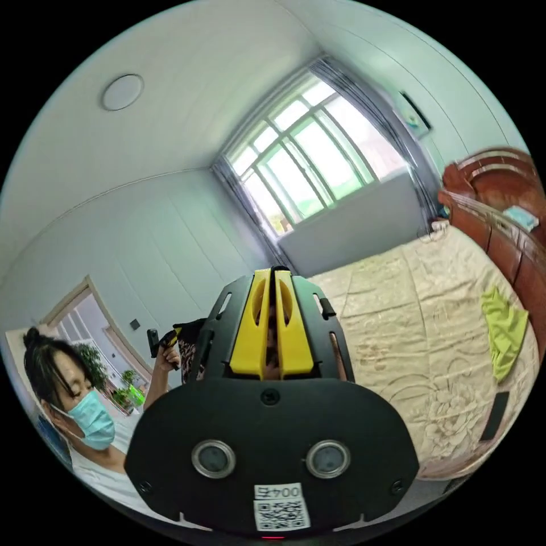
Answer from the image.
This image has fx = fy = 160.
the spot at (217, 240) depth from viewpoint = 264.4 centimeters
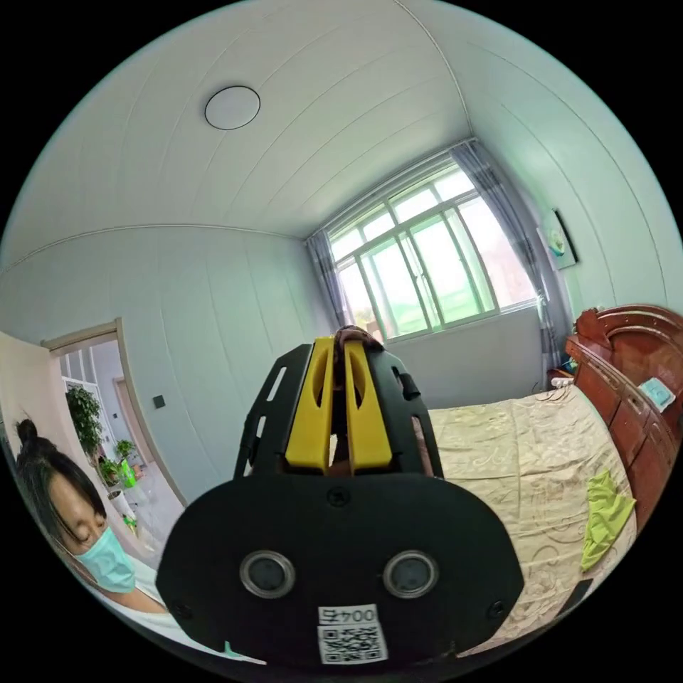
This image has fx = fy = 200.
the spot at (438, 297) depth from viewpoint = 230.9 centimeters
